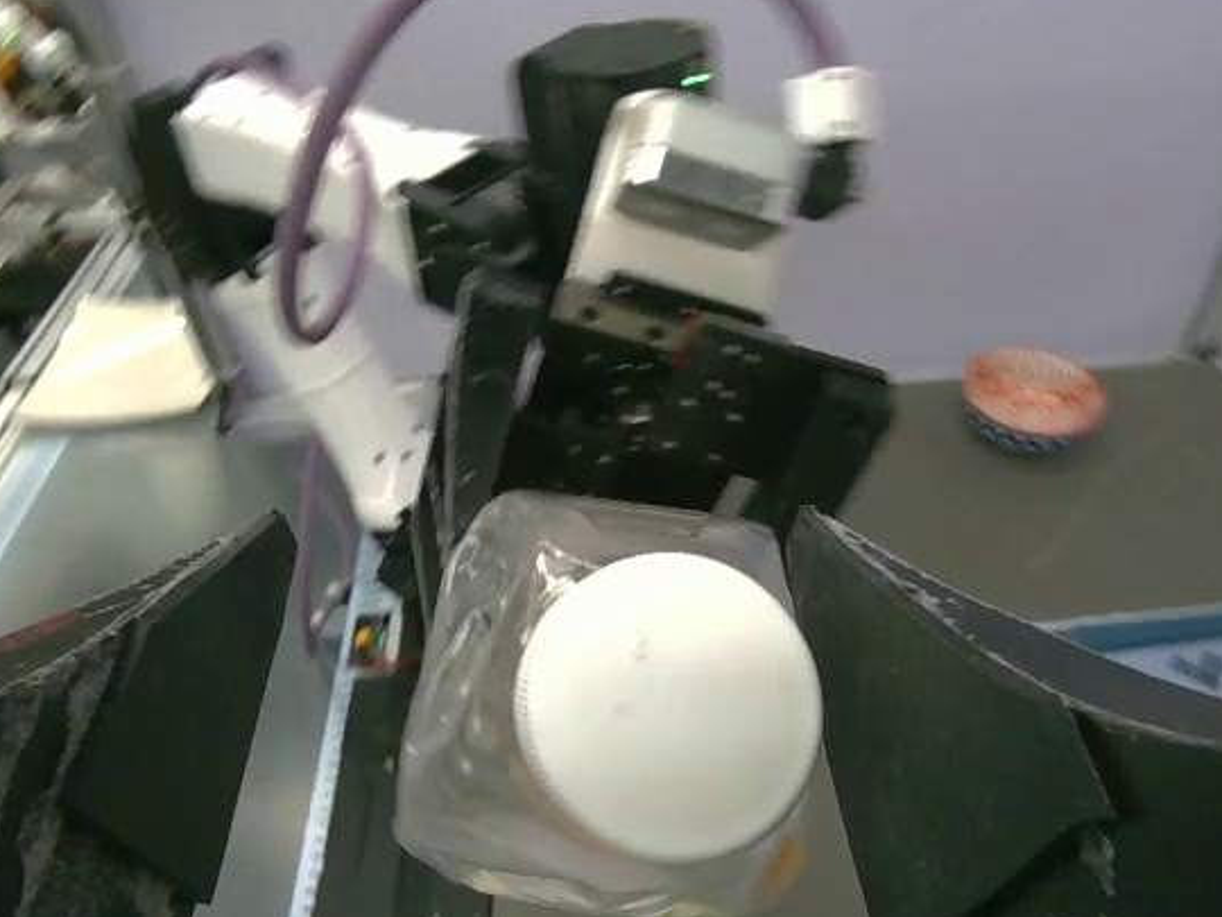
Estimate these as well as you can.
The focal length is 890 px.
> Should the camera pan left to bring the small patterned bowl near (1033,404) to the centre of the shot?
no
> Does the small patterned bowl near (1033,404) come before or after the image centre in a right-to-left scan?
before
